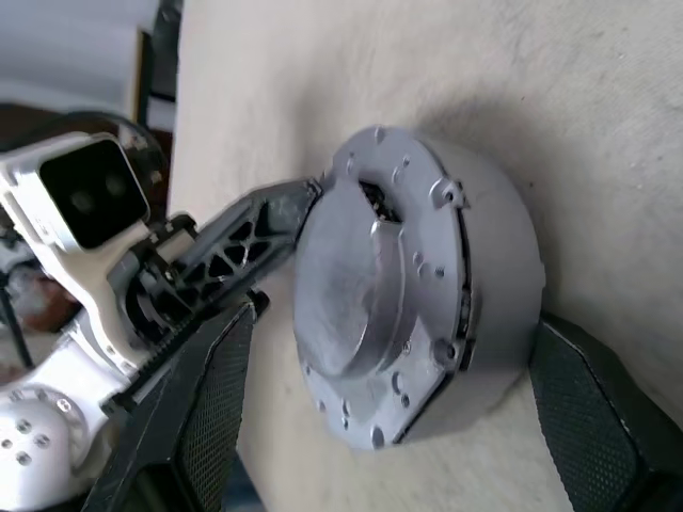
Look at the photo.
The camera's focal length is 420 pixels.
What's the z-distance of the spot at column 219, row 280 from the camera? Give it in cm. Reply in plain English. The depth of the spot at column 219, row 280 is 14.4 cm.
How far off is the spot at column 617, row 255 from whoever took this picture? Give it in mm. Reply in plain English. From where the picture was taken, the spot at column 617, row 255 is about 91 mm away.
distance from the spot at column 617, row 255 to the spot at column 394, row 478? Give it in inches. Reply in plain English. Measured point to point, the spot at column 617, row 255 and the spot at column 394, row 478 are 4.0 in apart.
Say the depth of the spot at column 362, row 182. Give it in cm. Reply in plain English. In camera coordinates, the spot at column 362, row 182 has a depth of 10.8 cm.
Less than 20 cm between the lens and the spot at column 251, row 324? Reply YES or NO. YES
